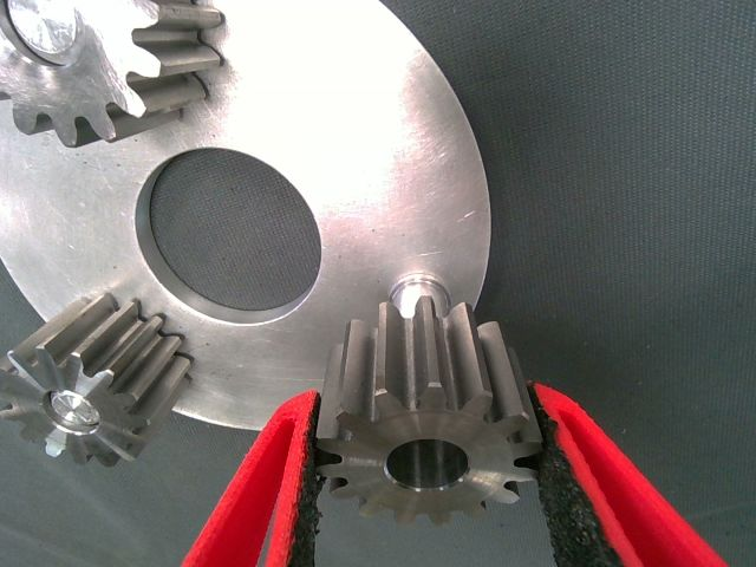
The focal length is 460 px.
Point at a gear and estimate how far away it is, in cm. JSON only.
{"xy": [92, 383], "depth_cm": 11.0}
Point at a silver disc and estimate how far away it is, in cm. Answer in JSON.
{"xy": [326, 89], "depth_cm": 9.9}
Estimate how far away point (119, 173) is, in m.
0.11
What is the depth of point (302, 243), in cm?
12.4
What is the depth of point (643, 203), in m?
0.11
